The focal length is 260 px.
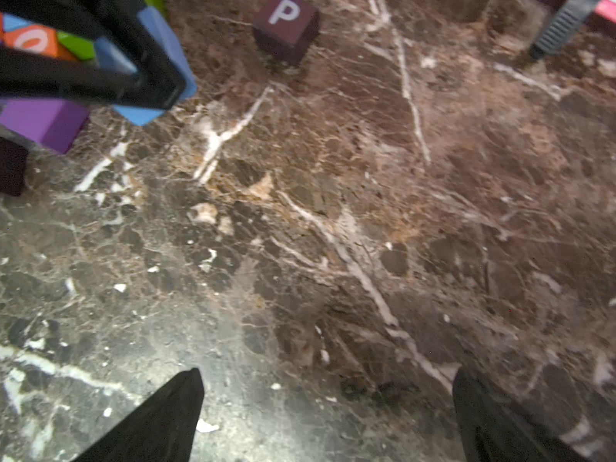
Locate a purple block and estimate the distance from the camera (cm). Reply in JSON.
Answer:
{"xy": [43, 120], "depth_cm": 15.6}

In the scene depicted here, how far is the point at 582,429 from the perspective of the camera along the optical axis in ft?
0.39

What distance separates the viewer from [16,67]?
0.253 ft

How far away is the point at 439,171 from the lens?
147 millimetres

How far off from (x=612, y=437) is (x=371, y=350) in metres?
0.12

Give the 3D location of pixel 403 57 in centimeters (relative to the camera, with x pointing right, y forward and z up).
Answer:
(6.1, 16.2, 10.1)

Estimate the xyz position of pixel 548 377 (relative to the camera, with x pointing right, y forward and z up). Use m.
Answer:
(0.124, 0.124, -0.070)

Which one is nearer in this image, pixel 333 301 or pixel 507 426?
pixel 507 426

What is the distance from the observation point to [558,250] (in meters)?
0.13

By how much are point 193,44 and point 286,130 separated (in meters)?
0.09

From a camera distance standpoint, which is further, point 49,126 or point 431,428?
point 49,126

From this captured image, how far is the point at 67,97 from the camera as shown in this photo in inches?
3.41

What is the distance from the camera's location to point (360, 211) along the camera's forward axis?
14.7cm

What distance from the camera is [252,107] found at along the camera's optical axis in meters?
0.17

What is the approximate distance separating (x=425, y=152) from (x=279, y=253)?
0.334ft

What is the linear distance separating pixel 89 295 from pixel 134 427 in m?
0.11

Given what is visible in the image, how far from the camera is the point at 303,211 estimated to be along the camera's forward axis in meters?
0.15

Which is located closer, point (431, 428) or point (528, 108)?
point (431, 428)
